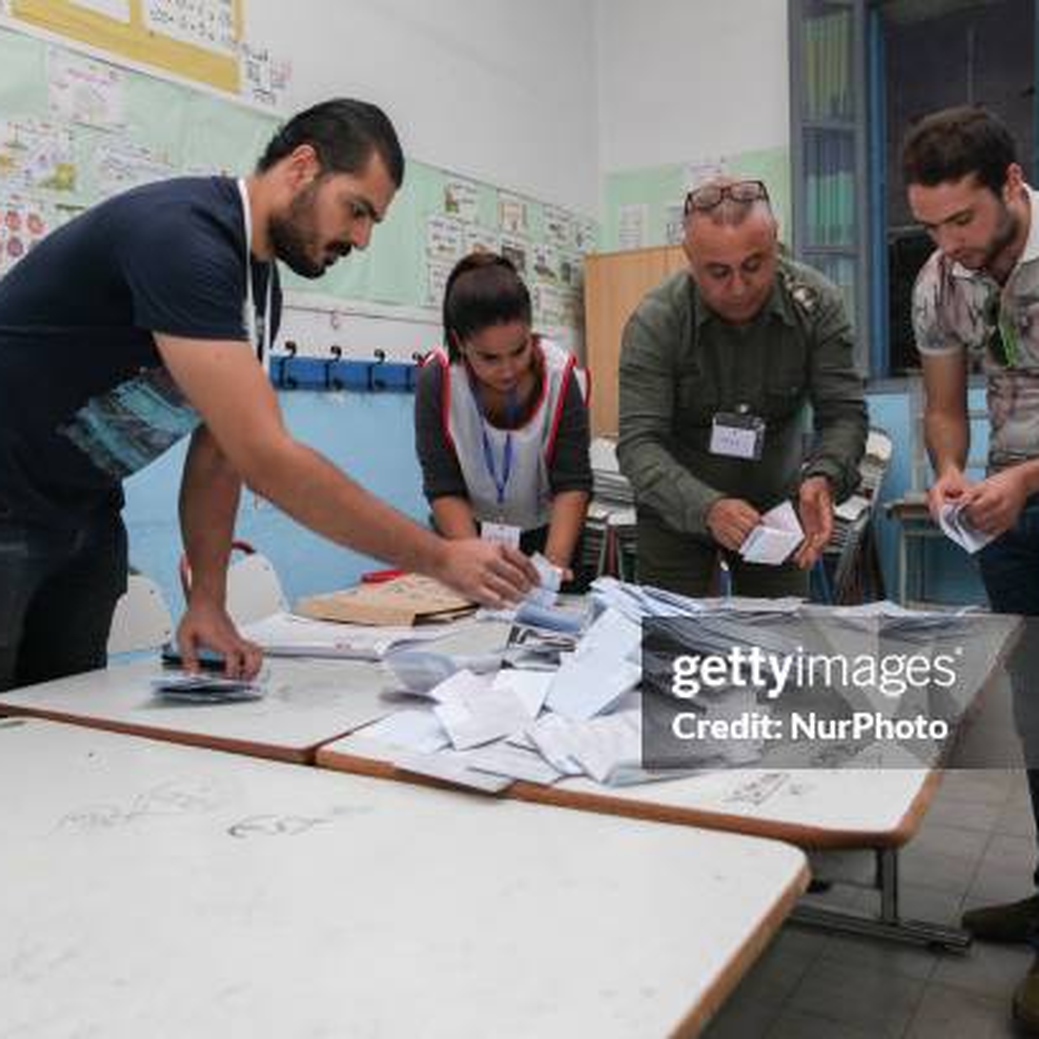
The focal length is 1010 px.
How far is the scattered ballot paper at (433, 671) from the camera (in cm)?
121.7
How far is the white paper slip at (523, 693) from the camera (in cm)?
115.7
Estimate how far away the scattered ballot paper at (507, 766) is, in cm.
95.3
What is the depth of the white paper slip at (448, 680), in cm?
117.1
